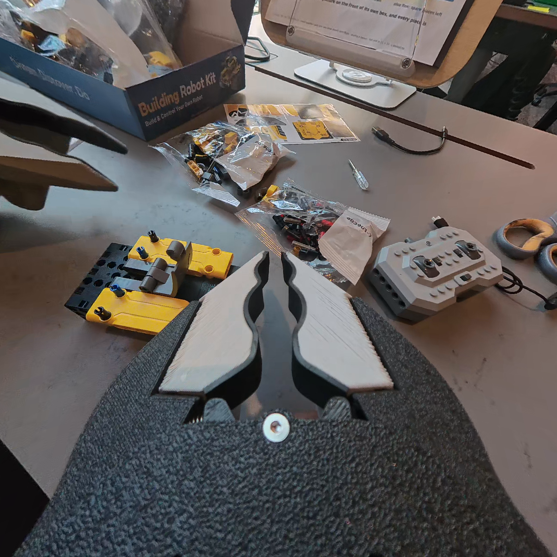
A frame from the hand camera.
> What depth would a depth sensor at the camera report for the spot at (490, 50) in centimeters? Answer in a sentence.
The depth is 118.5 centimeters.
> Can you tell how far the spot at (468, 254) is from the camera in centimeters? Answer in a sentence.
The depth is 19.1 centimeters.
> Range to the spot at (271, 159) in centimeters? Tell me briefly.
27.3 centimeters.
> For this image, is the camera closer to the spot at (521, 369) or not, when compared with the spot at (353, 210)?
yes
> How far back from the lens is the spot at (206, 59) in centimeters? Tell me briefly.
Around 32.2 centimeters.
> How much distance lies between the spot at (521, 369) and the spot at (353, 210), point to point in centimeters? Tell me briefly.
Best guess: 19.7 centimeters.
